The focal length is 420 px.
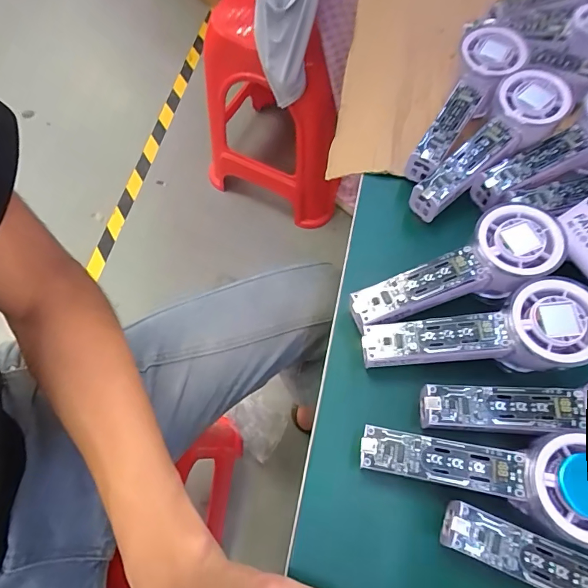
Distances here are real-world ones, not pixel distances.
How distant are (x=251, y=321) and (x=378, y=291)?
251 mm

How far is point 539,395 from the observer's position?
0.844ft

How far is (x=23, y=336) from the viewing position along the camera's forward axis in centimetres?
30.8

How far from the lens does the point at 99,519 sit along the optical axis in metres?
0.416

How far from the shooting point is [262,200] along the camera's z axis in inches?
51.55

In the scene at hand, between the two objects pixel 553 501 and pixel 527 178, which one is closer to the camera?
pixel 553 501

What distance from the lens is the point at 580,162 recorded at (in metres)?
0.347

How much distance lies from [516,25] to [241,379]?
18.49 inches

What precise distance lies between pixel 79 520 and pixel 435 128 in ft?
1.596

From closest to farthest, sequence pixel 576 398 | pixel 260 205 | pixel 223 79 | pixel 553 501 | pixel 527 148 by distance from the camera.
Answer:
pixel 553 501 < pixel 576 398 < pixel 527 148 < pixel 223 79 < pixel 260 205

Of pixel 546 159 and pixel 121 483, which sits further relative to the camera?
pixel 546 159

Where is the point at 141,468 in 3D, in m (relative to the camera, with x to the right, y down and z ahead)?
(-0.101, 0.116, 0.277)

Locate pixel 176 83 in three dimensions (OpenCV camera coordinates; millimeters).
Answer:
(-446, -797, 1577)

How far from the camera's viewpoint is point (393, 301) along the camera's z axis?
0.290m

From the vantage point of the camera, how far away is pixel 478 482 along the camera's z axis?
239 millimetres

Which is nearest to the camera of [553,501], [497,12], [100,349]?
[553,501]

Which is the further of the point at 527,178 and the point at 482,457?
the point at 527,178

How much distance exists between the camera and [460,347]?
0.271 m

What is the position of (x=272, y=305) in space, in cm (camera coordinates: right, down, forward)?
(-2.8, 1.5, 53.8)

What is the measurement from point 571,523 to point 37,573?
42.6cm

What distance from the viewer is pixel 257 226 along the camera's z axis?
54.24 inches

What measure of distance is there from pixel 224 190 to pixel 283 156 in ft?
0.777

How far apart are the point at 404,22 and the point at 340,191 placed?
0.505m
